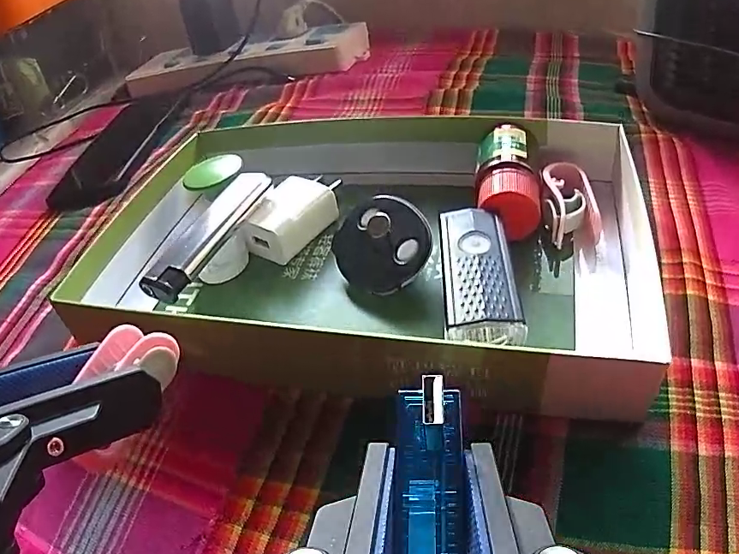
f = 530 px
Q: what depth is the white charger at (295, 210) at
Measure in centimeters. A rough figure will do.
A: around 23 centimeters
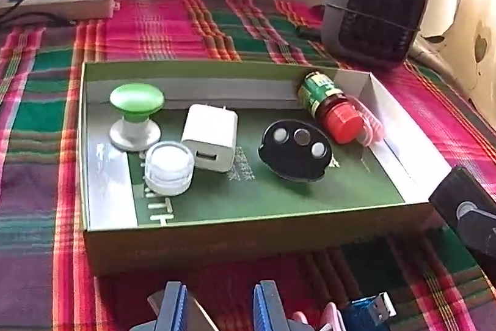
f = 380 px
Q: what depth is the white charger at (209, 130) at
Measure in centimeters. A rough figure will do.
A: around 23 centimeters
